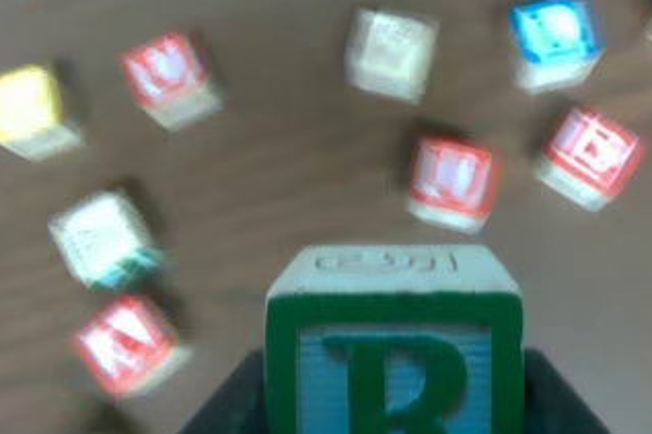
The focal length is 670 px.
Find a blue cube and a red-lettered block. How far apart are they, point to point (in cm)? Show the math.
Blue cube: at (556, 38), depth ~ 30.9 cm
Red-lettered block: at (132, 348), depth ~ 27.5 cm
Gap across the image ~ 22.7 cm
Depth gap = 30.9 - 27.5 = 3.4 cm
Total distance = sqrt(gap across the image**2 + depth gap**2) = sqrt(22.7**2 + 3.4**2) = 23.0 cm
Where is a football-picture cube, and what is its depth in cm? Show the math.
Location: (451, 192)
Edge pixels: (412, 174), (494, 195)
Size in pixels = sqrt((494 - 412)**2 + (195 - 174)**2) = 85 px
Actual size ~ 3.6 cm
Distance = focal length * actual size / size in pixels = 670 * 3.6 / 85 = 28.4 cm
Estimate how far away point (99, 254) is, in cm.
28.7
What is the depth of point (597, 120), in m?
0.296
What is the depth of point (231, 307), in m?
0.308
